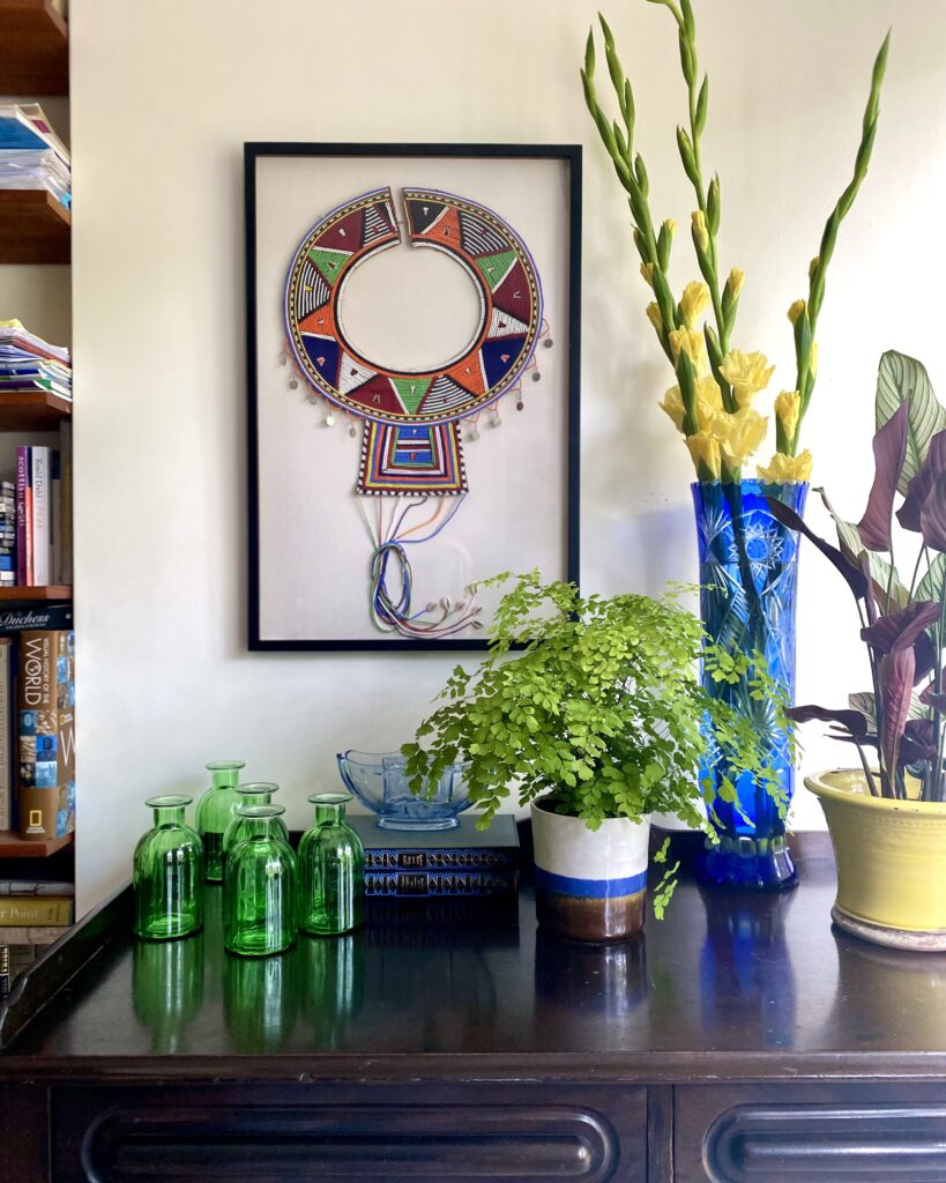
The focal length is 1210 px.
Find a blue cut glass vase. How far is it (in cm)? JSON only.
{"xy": [749, 626], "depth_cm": 122.0}
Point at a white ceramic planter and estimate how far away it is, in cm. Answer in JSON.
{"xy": [590, 876], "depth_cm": 109.8}
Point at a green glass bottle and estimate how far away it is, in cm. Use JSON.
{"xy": [260, 886], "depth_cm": 108.7}
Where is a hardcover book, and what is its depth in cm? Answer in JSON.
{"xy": [45, 734], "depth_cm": 128.8}
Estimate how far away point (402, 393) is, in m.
1.32
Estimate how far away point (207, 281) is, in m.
1.33
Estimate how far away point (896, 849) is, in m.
1.09
